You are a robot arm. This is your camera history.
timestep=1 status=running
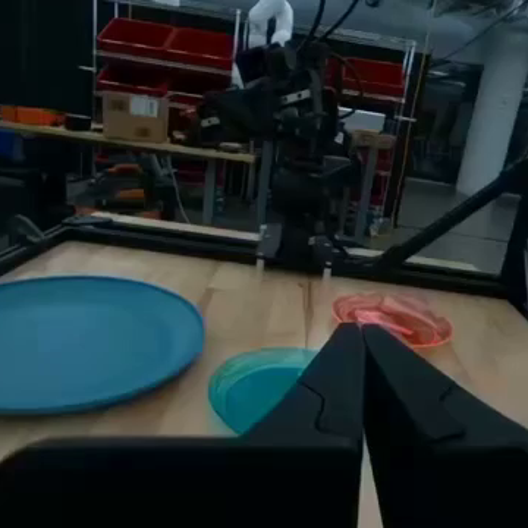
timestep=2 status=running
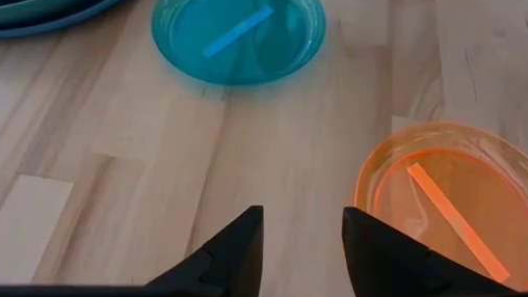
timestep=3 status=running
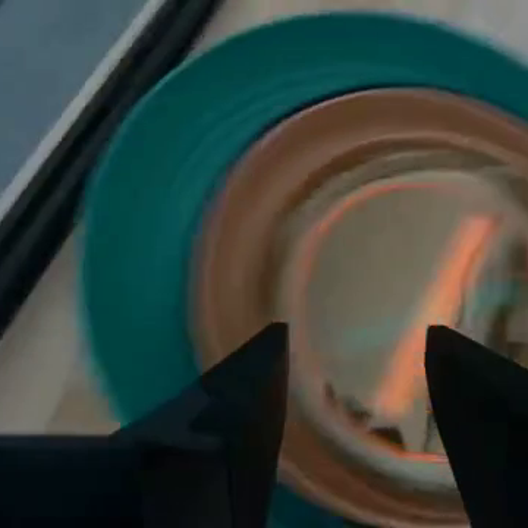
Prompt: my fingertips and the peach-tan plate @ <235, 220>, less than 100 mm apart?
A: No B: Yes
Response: B

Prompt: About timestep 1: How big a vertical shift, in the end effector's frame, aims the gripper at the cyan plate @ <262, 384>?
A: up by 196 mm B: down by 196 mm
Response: B

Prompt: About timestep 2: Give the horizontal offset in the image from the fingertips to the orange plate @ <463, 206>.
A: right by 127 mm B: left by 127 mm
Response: A

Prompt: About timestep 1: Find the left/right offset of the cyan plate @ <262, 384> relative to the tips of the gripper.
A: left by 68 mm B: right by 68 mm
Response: A

